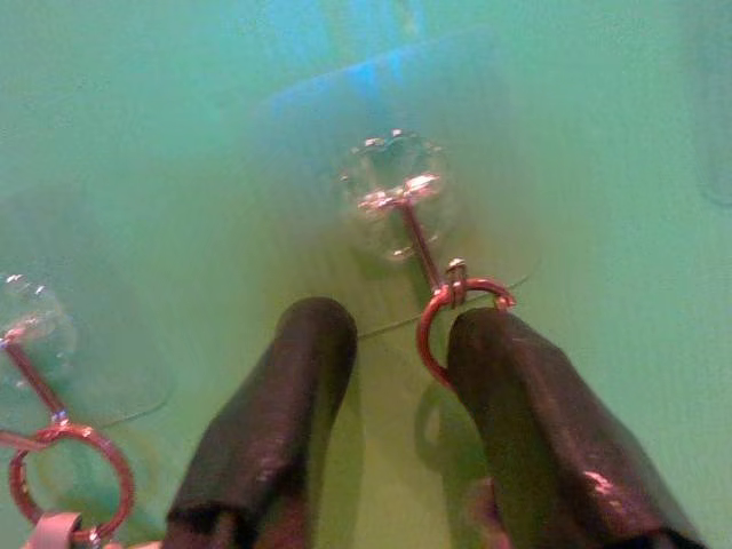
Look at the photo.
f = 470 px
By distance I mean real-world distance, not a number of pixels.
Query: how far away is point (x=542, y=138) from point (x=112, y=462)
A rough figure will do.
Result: 5 in
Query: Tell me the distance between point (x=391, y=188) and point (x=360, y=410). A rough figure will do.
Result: 2 in
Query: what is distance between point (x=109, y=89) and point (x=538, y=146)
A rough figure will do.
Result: 4 in
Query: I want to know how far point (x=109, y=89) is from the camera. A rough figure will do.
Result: 4 in
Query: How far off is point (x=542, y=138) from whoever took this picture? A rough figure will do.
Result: 4 in
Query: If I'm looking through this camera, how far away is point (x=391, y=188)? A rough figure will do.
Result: 4 in
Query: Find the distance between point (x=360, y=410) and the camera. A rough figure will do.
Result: 4 in
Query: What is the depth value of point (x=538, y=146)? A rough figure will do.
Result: 4 in
